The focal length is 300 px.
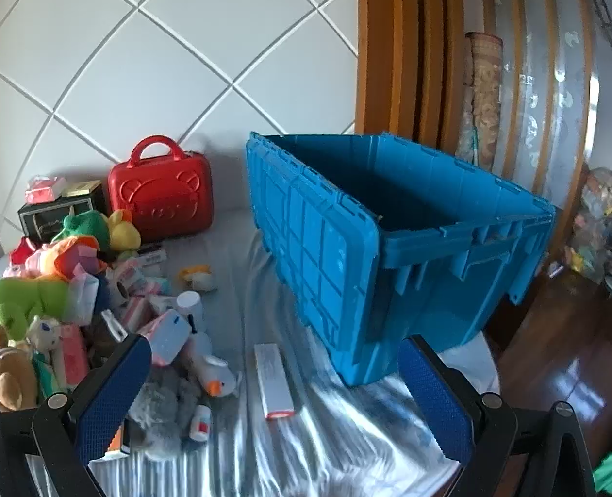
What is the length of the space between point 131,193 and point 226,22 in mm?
601

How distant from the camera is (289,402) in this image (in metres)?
0.38

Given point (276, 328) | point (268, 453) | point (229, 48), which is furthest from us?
point (229, 48)

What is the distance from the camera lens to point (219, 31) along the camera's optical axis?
70.9 centimetres

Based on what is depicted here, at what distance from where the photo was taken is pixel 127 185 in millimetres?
677

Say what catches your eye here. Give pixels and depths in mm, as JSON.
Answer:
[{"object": "bed", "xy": [261, 460], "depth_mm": 310}]

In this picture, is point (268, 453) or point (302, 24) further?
point (302, 24)

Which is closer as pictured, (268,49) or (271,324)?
(271,324)

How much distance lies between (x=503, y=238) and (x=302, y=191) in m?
0.27

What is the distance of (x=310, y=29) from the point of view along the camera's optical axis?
0.81 m

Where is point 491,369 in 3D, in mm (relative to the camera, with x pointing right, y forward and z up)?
(356, 452, -225)

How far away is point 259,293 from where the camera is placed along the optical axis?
2.013 ft

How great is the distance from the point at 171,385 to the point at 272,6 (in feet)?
3.43

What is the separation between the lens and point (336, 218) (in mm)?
314

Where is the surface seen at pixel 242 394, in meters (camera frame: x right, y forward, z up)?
(-0.091, 0.401, -0.218)

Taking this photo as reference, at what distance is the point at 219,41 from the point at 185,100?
0.22 m

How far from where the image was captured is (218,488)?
266 millimetres

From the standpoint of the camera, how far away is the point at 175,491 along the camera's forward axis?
0.820 ft
